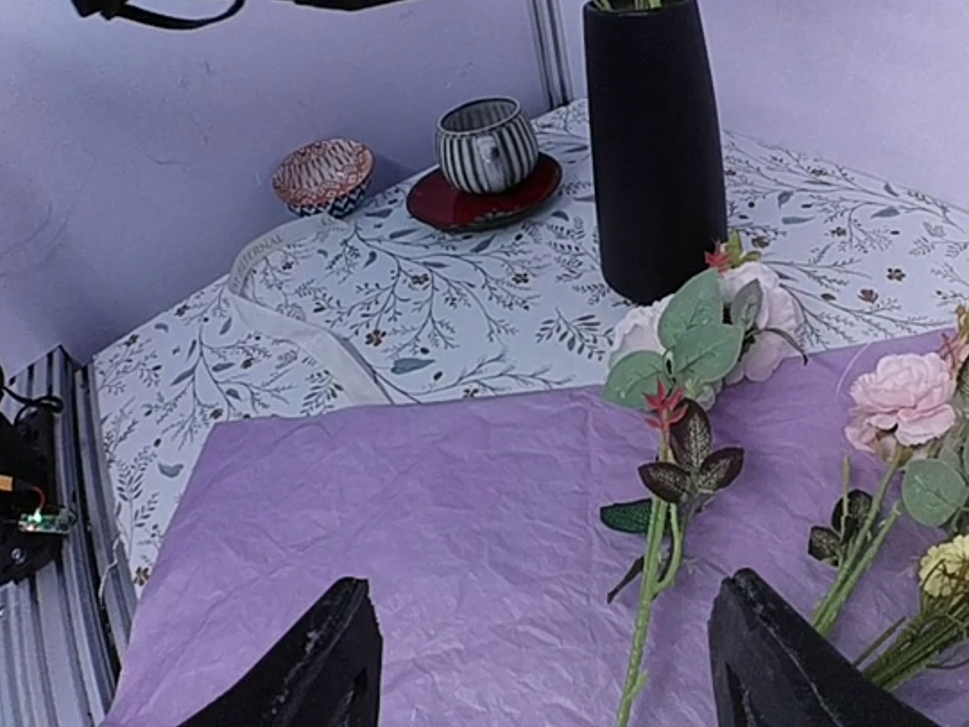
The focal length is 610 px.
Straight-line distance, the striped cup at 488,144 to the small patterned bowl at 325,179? About 8.4 inches.
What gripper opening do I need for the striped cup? About 3.8 inches.
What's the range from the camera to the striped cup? About 21.3 inches.
